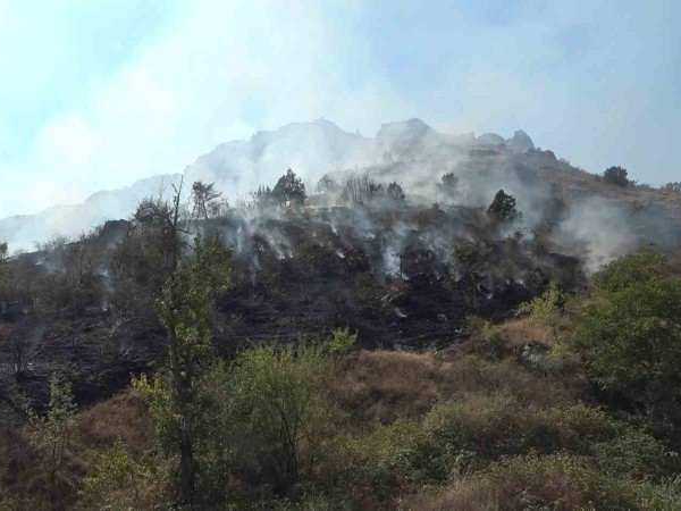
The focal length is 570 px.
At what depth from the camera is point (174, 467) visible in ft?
38.2

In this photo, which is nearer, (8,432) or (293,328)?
(8,432)

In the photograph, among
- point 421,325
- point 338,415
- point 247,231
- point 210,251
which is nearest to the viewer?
point 210,251

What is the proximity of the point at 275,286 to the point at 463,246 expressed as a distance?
1239 centimetres

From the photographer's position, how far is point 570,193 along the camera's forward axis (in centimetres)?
6083

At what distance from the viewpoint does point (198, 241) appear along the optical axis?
11.8 meters

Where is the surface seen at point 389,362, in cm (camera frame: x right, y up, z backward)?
(195, -428, -2278)

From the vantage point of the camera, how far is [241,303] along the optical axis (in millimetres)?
31471

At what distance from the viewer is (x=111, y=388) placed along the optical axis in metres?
21.3

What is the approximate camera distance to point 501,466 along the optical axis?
12.3 meters

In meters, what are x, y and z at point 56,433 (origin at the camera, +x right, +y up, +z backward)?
(-7.23, -4.52, -13.98)

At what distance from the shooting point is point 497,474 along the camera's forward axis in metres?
11.1

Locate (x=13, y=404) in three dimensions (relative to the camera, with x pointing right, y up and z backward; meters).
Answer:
(-11.39, -5.20, -19.04)

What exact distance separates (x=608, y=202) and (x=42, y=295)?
4982 centimetres

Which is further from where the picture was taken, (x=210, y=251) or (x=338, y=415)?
(x=338, y=415)

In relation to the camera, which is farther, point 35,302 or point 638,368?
point 35,302

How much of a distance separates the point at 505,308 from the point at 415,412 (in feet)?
48.9

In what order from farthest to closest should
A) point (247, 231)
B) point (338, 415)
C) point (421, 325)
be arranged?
point (247, 231) > point (421, 325) > point (338, 415)

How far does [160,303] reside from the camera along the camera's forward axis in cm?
1165

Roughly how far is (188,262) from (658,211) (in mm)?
49580

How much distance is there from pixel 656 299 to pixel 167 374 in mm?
13907

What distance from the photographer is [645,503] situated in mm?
9485

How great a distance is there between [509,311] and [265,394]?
70.5ft
